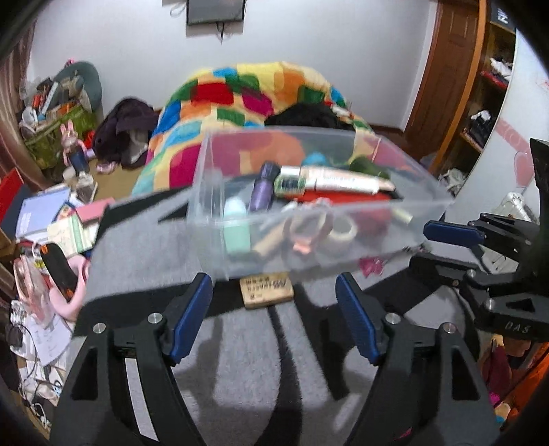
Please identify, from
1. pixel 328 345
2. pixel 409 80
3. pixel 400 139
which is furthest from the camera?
pixel 400 139

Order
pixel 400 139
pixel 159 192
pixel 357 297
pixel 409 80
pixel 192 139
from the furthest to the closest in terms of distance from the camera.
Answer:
pixel 400 139, pixel 409 80, pixel 192 139, pixel 159 192, pixel 357 297

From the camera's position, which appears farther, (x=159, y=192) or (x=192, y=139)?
(x=192, y=139)

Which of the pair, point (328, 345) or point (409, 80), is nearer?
point (328, 345)

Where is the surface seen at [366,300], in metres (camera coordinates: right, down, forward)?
(0.042, 0.036, 0.085)

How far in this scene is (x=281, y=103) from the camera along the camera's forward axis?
2.532 ft

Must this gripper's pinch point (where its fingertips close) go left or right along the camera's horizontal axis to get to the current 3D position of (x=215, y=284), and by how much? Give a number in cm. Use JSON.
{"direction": "left", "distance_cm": 5.0}

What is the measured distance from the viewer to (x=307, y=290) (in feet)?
0.56

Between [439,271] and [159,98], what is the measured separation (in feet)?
6.07

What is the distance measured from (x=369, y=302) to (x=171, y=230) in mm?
187

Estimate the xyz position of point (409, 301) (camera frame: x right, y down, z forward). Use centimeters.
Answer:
(12.9, 7.6, 16.2)

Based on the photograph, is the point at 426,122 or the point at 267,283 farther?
the point at 426,122

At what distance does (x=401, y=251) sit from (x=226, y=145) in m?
0.24

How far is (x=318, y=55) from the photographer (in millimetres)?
1326

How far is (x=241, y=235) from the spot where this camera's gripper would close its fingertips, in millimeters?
34

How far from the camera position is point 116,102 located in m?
1.12

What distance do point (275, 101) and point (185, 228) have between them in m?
0.76

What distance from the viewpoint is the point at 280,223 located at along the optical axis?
0.13 metres

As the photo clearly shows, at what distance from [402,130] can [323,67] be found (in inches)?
52.28

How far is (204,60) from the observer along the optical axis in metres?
1.17

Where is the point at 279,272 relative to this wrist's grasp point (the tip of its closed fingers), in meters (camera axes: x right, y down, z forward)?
(0.004, 0.007, 0.042)

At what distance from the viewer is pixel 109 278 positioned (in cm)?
15.2

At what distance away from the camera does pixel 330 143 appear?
26.9cm

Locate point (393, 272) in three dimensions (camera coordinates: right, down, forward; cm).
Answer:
(12.1, 5.2, 18.7)

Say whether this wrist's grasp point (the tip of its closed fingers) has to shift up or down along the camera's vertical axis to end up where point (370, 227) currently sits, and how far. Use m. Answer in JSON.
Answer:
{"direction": "up", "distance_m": 0.030}

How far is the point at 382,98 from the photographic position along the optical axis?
1.76 meters

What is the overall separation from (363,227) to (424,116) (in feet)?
7.97
